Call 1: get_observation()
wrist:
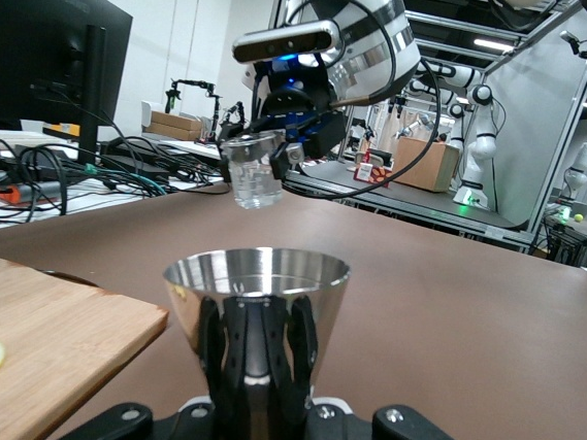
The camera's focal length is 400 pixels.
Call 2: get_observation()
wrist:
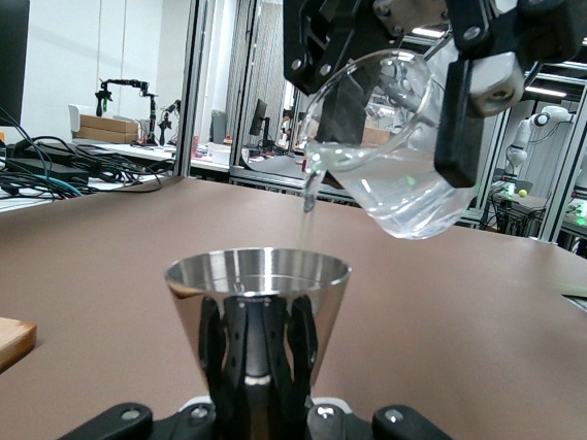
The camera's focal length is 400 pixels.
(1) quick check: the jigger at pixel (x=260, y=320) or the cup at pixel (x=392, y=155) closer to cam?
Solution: the jigger
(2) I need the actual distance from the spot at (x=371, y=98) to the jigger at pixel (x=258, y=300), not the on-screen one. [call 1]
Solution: 39.3 cm
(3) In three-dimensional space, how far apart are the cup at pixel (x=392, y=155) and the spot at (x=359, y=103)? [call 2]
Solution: 4.0 cm
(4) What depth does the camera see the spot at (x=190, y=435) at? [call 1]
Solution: 9.9 cm
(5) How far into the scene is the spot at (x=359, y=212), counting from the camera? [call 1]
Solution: 128.7 cm
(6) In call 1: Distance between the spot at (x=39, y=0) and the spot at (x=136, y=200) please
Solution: 42.8 cm
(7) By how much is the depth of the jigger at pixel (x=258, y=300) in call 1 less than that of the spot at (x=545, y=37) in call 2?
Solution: 7.9 cm
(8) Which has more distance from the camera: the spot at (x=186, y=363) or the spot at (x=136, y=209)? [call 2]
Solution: the spot at (x=136, y=209)
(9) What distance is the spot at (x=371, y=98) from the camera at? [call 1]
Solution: 44.1 cm
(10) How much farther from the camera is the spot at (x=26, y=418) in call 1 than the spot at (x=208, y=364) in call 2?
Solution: 13.2 cm
